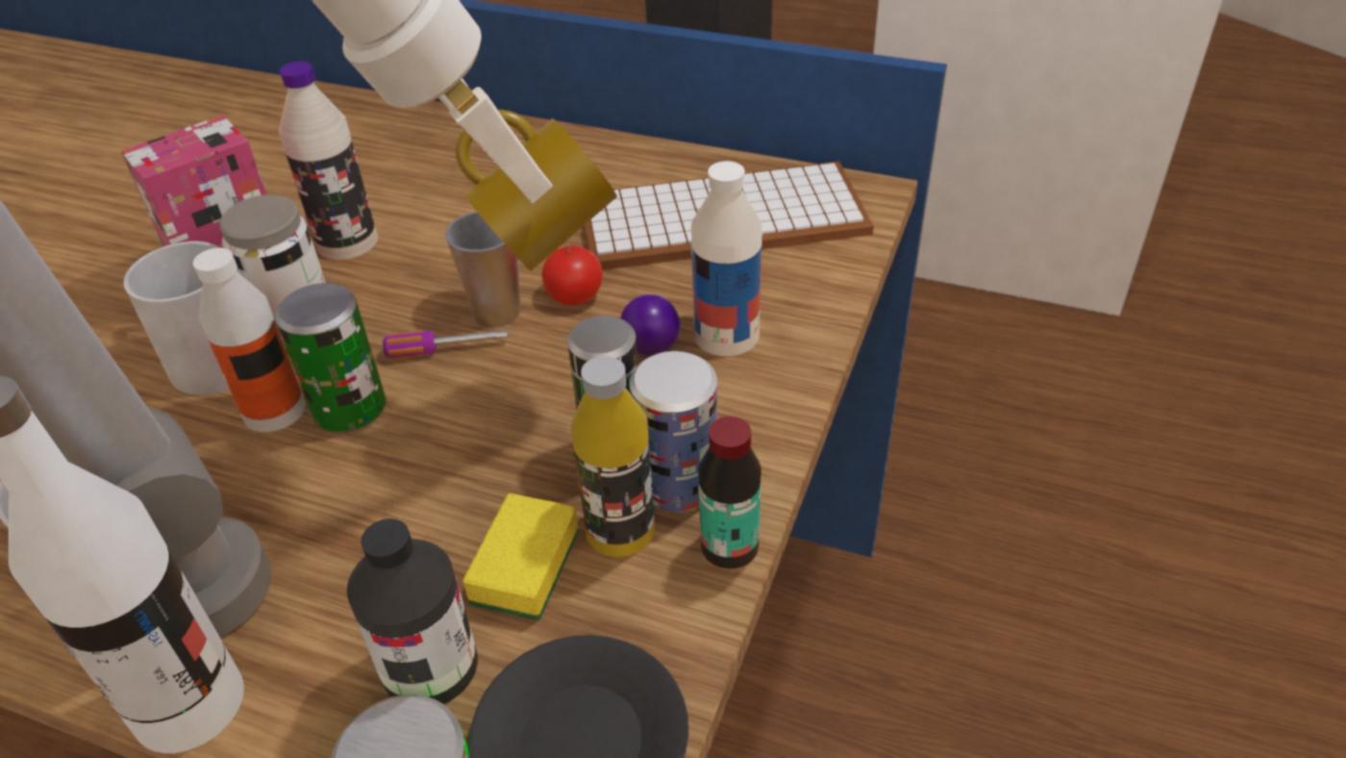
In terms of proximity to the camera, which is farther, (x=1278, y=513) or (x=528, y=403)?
(x=1278, y=513)

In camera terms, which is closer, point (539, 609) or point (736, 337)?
point (539, 609)

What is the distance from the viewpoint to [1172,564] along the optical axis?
166.0cm

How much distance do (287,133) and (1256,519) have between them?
155.4 centimetres

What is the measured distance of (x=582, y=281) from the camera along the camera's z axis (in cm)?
102.6

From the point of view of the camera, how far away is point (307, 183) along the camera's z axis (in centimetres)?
106.9

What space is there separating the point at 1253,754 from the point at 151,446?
4.646ft

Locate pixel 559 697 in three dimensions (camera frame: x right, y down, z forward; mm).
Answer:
(-79, 222, 740)

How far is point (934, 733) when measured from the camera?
146.8 cm

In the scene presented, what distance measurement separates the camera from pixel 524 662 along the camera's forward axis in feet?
2.450

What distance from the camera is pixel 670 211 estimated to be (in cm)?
114.7

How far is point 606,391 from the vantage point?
72.8 cm

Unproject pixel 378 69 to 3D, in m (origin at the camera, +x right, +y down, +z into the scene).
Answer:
(-0.184, -0.193, 0.665)

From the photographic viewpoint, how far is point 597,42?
1249 millimetres

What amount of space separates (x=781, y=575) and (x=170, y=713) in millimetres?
1099

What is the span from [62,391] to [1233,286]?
214.2cm

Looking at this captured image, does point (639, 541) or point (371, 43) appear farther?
point (639, 541)

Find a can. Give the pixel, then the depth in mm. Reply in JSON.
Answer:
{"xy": [332, 356], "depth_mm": 880}
